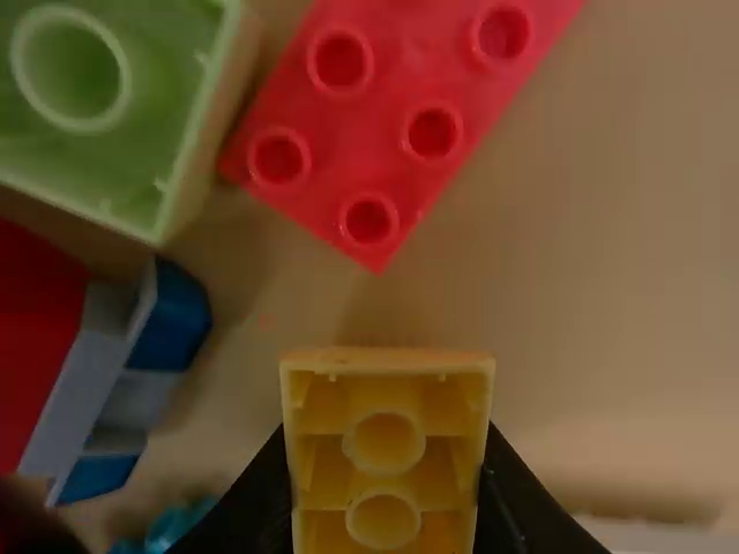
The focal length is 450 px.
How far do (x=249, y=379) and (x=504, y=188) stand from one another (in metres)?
0.066

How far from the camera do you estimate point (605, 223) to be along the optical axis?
0.299ft

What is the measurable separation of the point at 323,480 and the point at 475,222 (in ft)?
0.183

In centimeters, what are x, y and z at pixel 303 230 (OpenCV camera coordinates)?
(-1.5, -1.0, 8.6)

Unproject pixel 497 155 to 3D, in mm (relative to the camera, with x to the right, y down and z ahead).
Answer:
(22, -24, 85)

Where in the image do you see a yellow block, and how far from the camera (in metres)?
(383, 450), 0.077 metres

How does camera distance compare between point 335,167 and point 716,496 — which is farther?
point 716,496

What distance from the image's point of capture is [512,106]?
0.269ft

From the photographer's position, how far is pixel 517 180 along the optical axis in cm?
8.7

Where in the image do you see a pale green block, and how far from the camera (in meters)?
(99, 98), 0.060 meters

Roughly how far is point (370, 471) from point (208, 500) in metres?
0.053

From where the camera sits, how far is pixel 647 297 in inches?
3.85

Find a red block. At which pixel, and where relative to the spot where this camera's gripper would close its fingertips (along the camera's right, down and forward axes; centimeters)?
(398, 103), offset (0.2, -6.1, -2.7)

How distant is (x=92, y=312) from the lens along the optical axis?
0.076 m

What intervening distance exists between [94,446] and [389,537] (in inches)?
2.19

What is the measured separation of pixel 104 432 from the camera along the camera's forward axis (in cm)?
8.3

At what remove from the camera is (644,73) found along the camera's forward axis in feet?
0.268

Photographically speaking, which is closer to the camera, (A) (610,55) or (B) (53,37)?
(B) (53,37)

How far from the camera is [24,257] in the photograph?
0.078 meters

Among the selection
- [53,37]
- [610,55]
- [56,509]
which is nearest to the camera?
[53,37]
